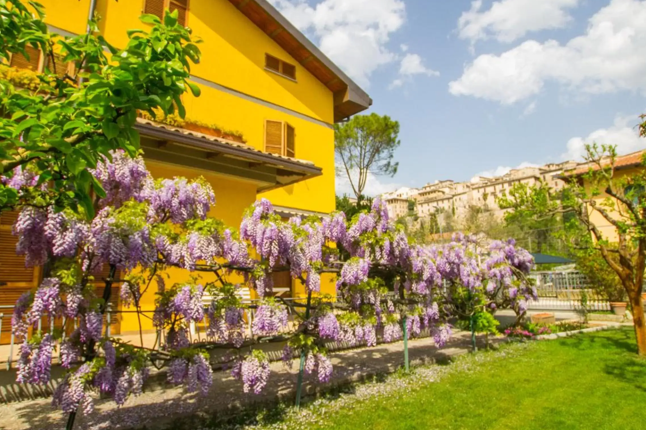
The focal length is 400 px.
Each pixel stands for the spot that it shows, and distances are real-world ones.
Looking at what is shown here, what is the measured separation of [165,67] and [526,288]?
11646 mm

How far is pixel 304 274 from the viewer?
21.0ft

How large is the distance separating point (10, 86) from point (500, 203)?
31.5 feet

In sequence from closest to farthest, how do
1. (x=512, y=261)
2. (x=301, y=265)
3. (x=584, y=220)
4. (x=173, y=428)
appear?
(x=173, y=428)
(x=301, y=265)
(x=584, y=220)
(x=512, y=261)

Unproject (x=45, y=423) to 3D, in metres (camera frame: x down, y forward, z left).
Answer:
(2.45, 4.67, 3.28)

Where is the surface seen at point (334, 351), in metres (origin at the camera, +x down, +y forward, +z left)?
(3.12, 9.32, -0.24)

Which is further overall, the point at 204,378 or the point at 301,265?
the point at 301,265

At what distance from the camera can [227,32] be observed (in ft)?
38.7

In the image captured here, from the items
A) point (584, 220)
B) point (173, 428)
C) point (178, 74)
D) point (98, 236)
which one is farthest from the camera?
point (584, 220)

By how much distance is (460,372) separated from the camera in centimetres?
776

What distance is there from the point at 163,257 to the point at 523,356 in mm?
8123

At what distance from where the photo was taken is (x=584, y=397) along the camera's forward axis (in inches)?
251

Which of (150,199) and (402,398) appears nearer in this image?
(150,199)

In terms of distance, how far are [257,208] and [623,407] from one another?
594 centimetres

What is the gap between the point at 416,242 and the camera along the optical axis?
304 inches

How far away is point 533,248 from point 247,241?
50929mm

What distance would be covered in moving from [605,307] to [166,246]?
17575 mm

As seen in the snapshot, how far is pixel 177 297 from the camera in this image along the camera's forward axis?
15.0 feet

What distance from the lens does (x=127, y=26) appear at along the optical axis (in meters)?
9.56

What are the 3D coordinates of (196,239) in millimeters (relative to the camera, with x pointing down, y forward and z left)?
(289, 4672, 1516)

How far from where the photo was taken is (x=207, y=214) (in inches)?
213

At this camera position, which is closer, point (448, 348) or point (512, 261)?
point (448, 348)

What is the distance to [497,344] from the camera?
1047 cm
